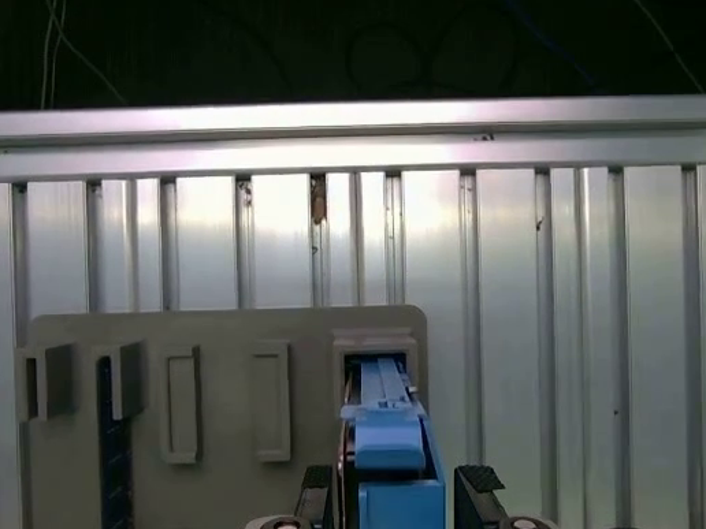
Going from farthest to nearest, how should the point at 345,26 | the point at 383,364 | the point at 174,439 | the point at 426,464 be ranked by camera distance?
the point at 345,26
the point at 174,439
the point at 383,364
the point at 426,464

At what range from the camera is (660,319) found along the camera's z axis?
0.940 feet

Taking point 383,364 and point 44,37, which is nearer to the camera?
point 383,364

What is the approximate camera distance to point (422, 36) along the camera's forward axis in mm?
1123

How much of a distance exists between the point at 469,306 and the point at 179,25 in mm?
1080

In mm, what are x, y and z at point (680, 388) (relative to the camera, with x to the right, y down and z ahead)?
(177, 67, 285)

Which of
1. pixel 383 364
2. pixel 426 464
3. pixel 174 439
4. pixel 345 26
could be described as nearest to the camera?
pixel 426 464

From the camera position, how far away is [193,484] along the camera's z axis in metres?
0.278

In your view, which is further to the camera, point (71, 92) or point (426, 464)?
point (71, 92)

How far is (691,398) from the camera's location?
286 millimetres

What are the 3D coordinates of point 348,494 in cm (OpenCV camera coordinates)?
(-0.1, 5.7, 13.3)

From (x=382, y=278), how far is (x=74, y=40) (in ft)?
3.763

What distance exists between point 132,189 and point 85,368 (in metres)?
0.097

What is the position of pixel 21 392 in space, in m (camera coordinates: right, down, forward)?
(-0.158, 0.061, 0.259)

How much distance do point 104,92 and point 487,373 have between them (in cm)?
111.8

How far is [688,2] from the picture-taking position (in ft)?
3.667

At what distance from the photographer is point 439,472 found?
0.133m

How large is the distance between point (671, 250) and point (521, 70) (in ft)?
3.081

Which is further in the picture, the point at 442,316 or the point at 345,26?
the point at 345,26

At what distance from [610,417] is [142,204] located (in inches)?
10.83

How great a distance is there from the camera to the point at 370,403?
0.164 metres

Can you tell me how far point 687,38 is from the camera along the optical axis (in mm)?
1118

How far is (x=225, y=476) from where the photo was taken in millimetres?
277
